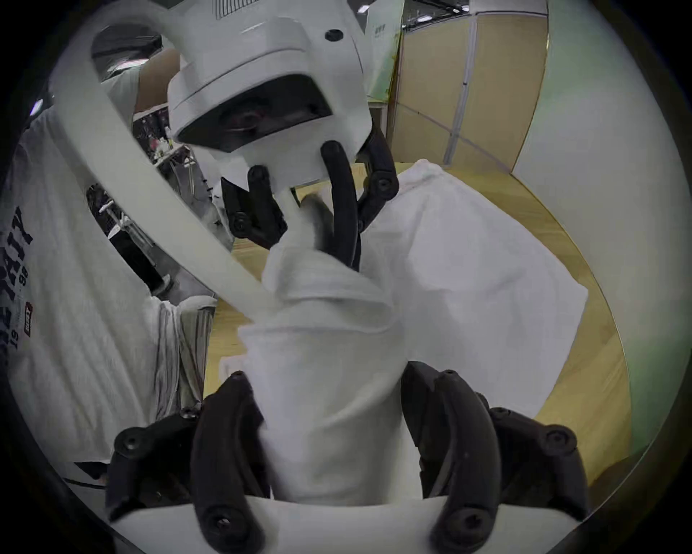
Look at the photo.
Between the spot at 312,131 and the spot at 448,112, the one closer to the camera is the spot at 312,131.
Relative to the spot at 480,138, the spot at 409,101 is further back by 474 mm.
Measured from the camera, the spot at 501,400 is 163 mm away.
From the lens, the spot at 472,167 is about 688 mm away.
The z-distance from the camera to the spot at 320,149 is 75 mm.
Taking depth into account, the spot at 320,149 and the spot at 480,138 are 905 mm apart.
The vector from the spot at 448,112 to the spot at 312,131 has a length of 1129 mm.
